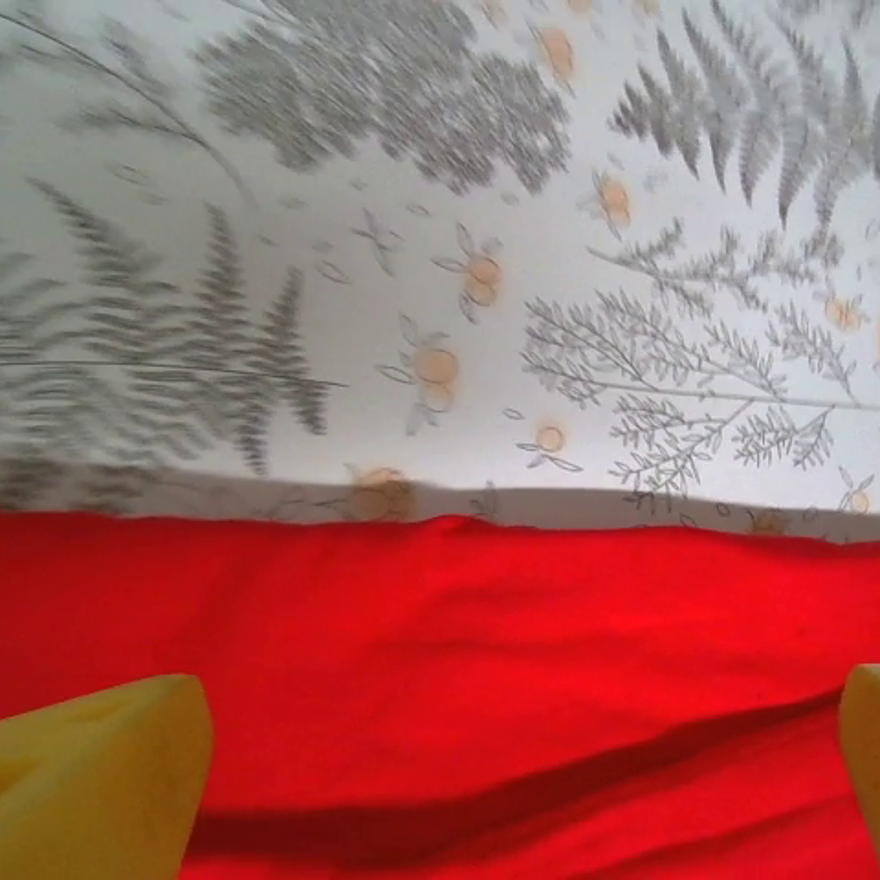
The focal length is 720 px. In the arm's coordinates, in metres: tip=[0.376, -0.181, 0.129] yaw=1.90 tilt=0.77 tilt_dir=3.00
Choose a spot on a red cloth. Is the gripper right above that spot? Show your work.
Red cloth: pixel (453, 697)
Going straight down, the gripper lands at: (364, 653)
Error right in the image ~ 0.025 m
Error up in the image ~ -0.013 m
Image right, in the arm's axes = (cos(yaw), sin(yaw)) = (cos(1.90), sin(1.90)) = (-0.323, 0.946)
Image up, in the arm's axes = (-sin(yaw), cos(yaw)) = (-0.946, -0.323)
Move = error right * image right + error up * image up = 0.025 * (-0.323, 0.946) + (-0.013) * (-0.946, -0.323) = (0.004, 0.028) m
New position = tip + move = (0.376, -0.181) + (0.004, 0.028) = (0.380, -0.153) m
Length of the move = sqrt(0.004**2 + 0.028**2) = 0.028 m
Lined up (within 0.02 m)? 0.028 >= 0.02, so no
